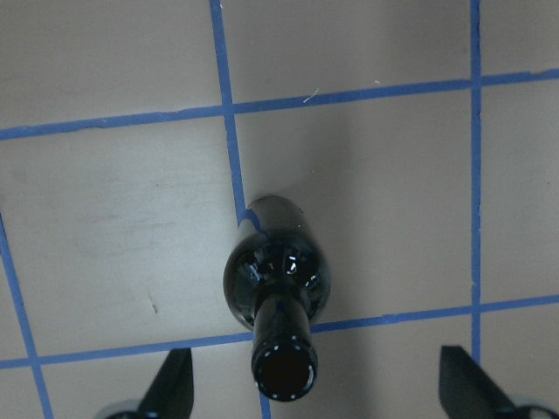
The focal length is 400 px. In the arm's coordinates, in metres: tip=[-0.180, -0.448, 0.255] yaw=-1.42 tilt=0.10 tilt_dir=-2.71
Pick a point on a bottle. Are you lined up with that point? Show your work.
Bottle: pixel (276, 277)
Where the gripper would land: (308, 329)
Gap right in the picture ≈ -0.013 m
Gap up in the picture ≈ 0.002 m
Picture right, in the arm's axes = (cos(yaw), sin(yaw)) = (cos(-1.42), sin(-1.42)) = (0.150, -0.989)
Picture up, in the arm's axes = (-sin(yaw), cos(yaw)) = (0.989, 0.150)
Move = gap right × picture right + gap up × picture up = -0.013 × (0.150, -0.989) + 0.002 × (0.989, 0.150) = (0.000, 0.013) m
New position = tip + move = (-0.180, -0.448) + (0.000, 0.013) = (-0.180, -0.435) m
Distance to move = √(0.000² + 0.013²) = 0.013 m
Lined up (within 0.02 m)? 0.013 < 0.02, so yes
